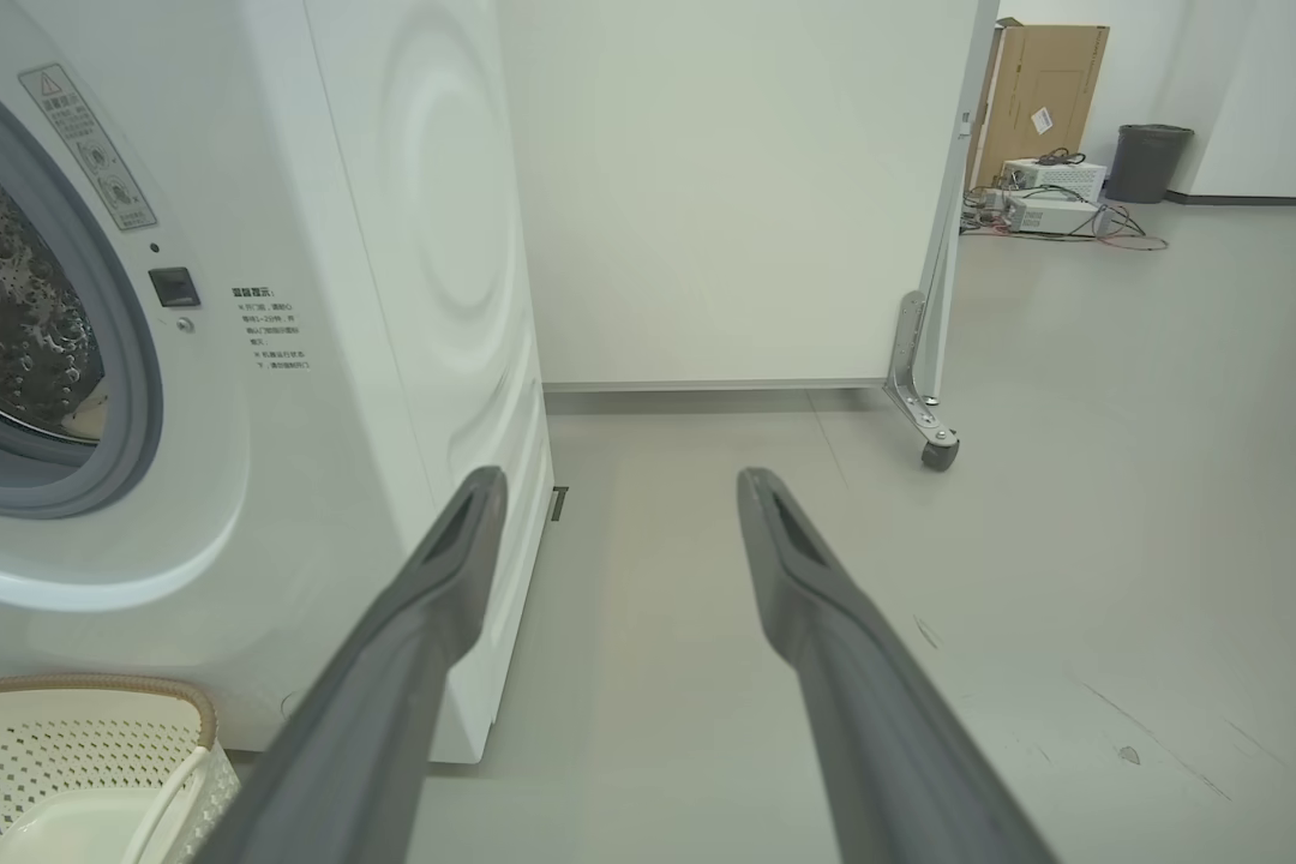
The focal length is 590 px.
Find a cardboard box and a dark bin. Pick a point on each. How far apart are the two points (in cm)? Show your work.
Cardboard box: at (1044, 58), depth ≈ 225.9 cm
Dark bin: at (1151, 145), depth ≈ 220.8 cm
Difference in the image plane ≈ 54.1 cm
Depth difference = 225.9 - 220.8 = 5.1 cm
Distance = √(difference in the image plane² + depth difference²) = √(54.1² + 5.1²) = 54.3 cm
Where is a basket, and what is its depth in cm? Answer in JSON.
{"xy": [63, 769], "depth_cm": 53.4}
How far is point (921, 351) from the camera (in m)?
0.979
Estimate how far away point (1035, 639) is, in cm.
65.5
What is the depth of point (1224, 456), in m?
0.916
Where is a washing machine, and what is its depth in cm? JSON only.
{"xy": [185, 361], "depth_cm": 34.5}
